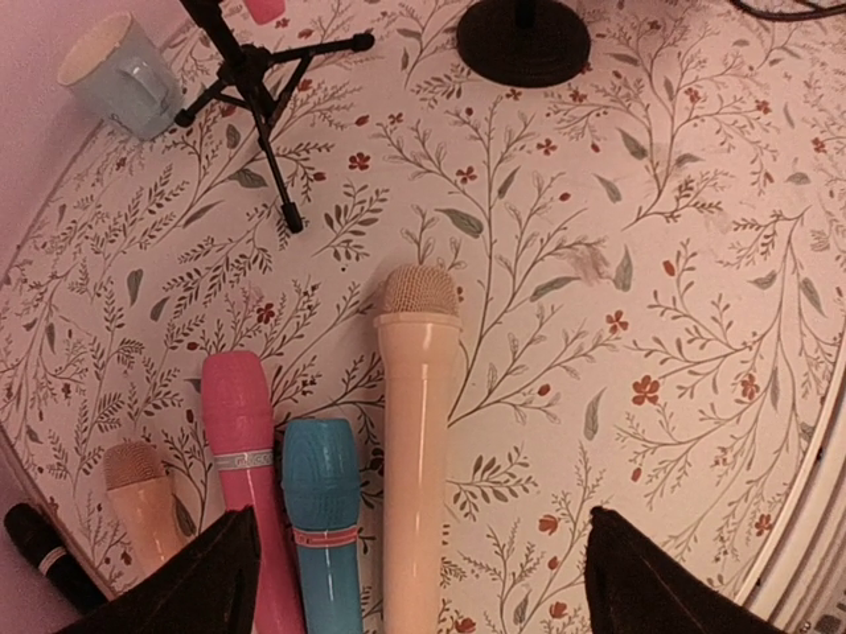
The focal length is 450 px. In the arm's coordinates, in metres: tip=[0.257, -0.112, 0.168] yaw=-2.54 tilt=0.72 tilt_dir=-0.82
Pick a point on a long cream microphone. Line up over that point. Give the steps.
Long cream microphone: pixel (418, 324)
Going straight down, the gripper lands at: (457, 472)
Gap right in the picture ≈ -0.017 m
Gap up in the picture ≈ 0.078 m
Picture right, in the arm's axes = (cos(yaw), sin(yaw)) = (cos(-2.54), sin(-2.54)) = (-0.824, -0.566)
Picture up, in the arm's axes = (-sin(yaw), cos(yaw)) = (0.566, -0.824)
Move = gap right × picture right + gap up × picture up = -0.017 × (-0.824, -0.566) + 0.078 × (0.566, -0.824) = (0.058, -0.055) m
New position = tip + move = (0.257, -0.112) + (0.058, -0.055) = (0.315, -0.167) m
Distance to move = √(0.058² + (-0.055)²) = 0.080 m
Lined up before moving (within 0.02 m)? 0.080 ≥ 0.02, so no
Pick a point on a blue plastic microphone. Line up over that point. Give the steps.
Blue plastic microphone: pixel (321, 485)
Going straight down, the gripper lands at: (457, 472)
Gap right in the picture ≈ -0.069 m
Gap up in the picture ≈ -0.006 m
Picture right, in the arm's axes = (cos(yaw), sin(yaw)) = (cos(-2.54), sin(-2.54)) = (-0.824, -0.566)
Picture up, in the arm's axes = (-sin(yaw), cos(yaw)) = (0.566, -0.824)
Move = gap right × picture right + gap up × picture up = -0.069 × (-0.824, -0.566) + (-0.006) × (0.566, -0.824) = (0.053, 0.044) m
New position = tip + move = (0.257, -0.112) + (0.053, 0.044) = (0.310, -0.068) m
Distance to move = √(0.053² + 0.044²) = 0.069 m
Lined up before moving (within 0.02 m)? 0.069 ≥ 0.02, so no
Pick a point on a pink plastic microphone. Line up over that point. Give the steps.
Pink plastic microphone: pixel (235, 395)
Going straight down, the gripper lands at: (457, 472)
Gap right in the picture ≈ -0.125 m
Gap up in the picture ≈ 0.041 m
Picture right, in the arm's axes = (cos(yaw), sin(yaw)) = (cos(-2.54), sin(-2.54)) = (-0.824, -0.566)
Picture up, in the arm's axes = (-sin(yaw), cos(yaw)) = (0.566, -0.824)
Move = gap right × picture right + gap up × picture up = -0.125 × (-0.824, -0.566) + 0.041 × (0.566, -0.824) = (0.126, 0.037) m
New position = tip + move = (0.257, -0.112) + (0.126, 0.037) = (0.383, -0.075) m
Distance to move = √(0.126² + 0.037²) = 0.131 m
Lined up before moving (within 0.02 m)? 0.131 ≥ 0.02, so no
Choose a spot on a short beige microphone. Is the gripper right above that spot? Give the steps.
Short beige microphone: pixel (139, 489)
Going straight down, the gripper lands at: (457, 472)
Gap right in the picture ≈ -0.196 m
Gap up in the picture ≈ -0.024 m
Picture right, in the arm's axes = (cos(yaw), sin(yaw)) = (cos(-2.54), sin(-2.54)) = (-0.824, -0.566)
Picture up, in the arm's axes = (-sin(yaw), cos(yaw)) = (0.566, -0.824)
Move = gap right × picture right + gap up × picture up = -0.196 × (-0.824, -0.566) + (-0.024) × (0.566, -0.824) = (0.148, 0.131) m
New position = tip + move = (0.257, -0.112) + (0.148, 0.131) = (0.405, 0.019) m
Distance to move = √(0.148² + 0.131²) = 0.198 m
Lined up (within 0.02 m)? 0.198 ≥ 0.02, so no
